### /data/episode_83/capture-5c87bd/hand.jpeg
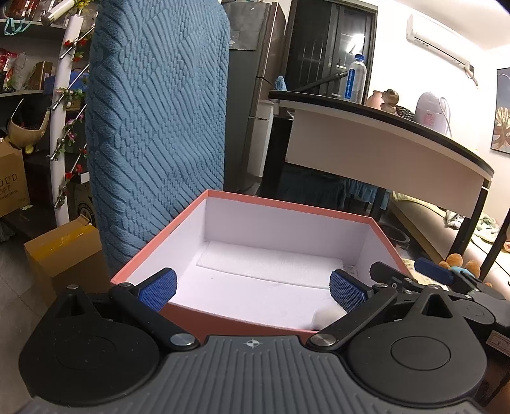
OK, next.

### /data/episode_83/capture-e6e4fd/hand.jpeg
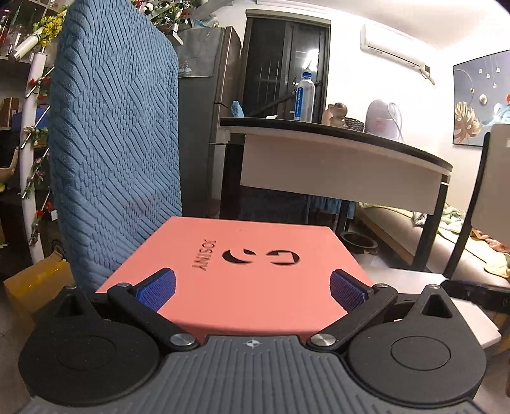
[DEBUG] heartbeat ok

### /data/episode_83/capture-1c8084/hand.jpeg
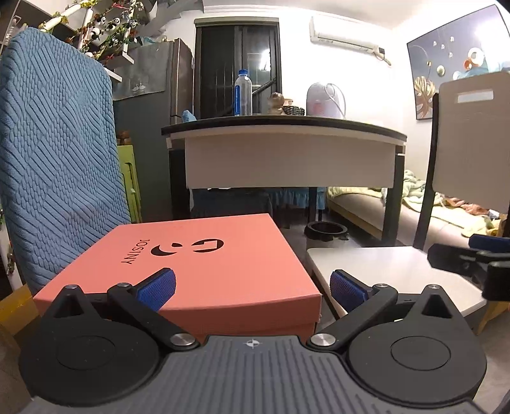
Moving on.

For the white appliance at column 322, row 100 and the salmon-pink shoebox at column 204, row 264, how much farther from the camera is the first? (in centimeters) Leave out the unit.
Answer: 37.8
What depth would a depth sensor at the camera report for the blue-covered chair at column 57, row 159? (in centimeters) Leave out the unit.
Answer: 28.4
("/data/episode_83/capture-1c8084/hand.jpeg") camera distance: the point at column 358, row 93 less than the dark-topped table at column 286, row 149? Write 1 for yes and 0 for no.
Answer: 0
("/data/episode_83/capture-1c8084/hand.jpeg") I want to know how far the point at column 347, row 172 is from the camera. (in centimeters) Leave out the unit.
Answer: 67.5
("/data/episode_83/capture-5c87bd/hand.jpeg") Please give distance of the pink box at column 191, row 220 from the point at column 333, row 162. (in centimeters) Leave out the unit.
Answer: 40.4
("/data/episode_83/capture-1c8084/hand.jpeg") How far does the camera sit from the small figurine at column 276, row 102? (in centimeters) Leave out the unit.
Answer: 67.3
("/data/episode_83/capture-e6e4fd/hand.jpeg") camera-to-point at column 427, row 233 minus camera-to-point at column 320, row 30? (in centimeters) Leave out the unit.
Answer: -130.2
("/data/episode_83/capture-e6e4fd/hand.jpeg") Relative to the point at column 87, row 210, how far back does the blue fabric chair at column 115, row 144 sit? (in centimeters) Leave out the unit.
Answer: 5.8
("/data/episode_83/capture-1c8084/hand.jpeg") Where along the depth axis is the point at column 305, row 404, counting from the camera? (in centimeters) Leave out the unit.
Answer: 3.7
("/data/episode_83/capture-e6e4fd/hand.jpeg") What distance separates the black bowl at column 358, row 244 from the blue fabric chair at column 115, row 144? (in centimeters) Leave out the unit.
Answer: 121.2
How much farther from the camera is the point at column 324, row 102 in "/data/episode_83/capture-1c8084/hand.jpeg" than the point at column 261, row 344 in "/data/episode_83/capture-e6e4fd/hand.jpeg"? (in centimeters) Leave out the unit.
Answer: 59.9
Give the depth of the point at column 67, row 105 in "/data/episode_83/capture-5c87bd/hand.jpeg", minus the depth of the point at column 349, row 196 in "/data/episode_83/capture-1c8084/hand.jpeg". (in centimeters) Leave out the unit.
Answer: -130.1
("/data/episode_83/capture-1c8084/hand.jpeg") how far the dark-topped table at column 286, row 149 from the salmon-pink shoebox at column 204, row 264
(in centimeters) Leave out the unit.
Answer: 45.6
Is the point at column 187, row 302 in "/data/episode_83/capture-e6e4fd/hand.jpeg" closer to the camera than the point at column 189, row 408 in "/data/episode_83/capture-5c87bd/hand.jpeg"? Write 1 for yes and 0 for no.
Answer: 0
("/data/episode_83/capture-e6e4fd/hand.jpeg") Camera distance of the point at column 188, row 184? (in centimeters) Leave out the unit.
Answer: 187.0
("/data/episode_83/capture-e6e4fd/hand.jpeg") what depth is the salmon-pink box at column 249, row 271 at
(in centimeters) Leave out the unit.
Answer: 29.9
